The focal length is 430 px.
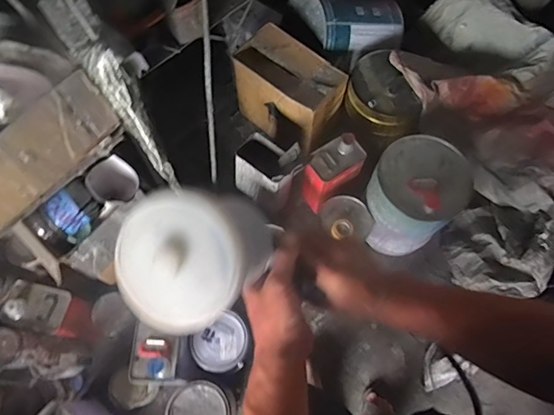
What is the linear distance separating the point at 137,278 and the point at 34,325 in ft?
3.13

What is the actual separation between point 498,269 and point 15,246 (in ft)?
4.42

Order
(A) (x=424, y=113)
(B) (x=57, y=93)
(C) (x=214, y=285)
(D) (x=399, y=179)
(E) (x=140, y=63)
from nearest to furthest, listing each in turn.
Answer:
(C) (x=214, y=285), (E) (x=140, y=63), (B) (x=57, y=93), (D) (x=399, y=179), (A) (x=424, y=113)

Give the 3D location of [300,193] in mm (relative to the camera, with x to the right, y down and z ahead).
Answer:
(82, -47, 1491)

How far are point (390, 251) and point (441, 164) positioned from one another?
1.130 feet

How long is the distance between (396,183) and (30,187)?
2.924 ft

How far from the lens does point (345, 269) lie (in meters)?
0.45

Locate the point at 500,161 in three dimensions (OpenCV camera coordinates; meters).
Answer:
(0.653, -0.136, 1.266)

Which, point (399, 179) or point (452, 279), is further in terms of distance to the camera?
point (452, 279)

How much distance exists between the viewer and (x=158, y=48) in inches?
46.59

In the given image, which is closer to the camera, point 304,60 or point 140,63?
point 140,63

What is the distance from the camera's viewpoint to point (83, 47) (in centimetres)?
75.1

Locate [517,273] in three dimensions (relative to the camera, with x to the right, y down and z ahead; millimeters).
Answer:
(689, 189, 1240)

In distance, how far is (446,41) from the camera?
1.56m

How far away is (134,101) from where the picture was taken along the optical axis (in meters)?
0.83

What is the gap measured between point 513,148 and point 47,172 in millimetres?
1208

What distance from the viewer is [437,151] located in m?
1.25

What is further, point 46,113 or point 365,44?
point 365,44

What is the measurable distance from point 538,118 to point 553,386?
40.40 inches

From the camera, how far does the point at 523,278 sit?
4.095 ft

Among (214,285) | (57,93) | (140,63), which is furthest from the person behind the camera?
(57,93)

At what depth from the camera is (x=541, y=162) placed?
121.0 cm

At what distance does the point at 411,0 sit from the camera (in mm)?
1716
